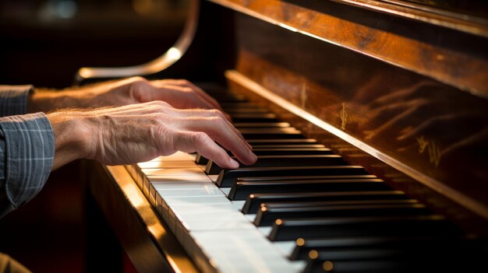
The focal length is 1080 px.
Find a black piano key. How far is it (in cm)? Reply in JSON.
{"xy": [383, 243], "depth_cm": 56.3}
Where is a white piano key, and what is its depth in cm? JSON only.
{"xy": [214, 222], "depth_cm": 60.5}
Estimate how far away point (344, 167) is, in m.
0.69
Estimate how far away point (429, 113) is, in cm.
61.9
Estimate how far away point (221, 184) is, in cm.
66.9
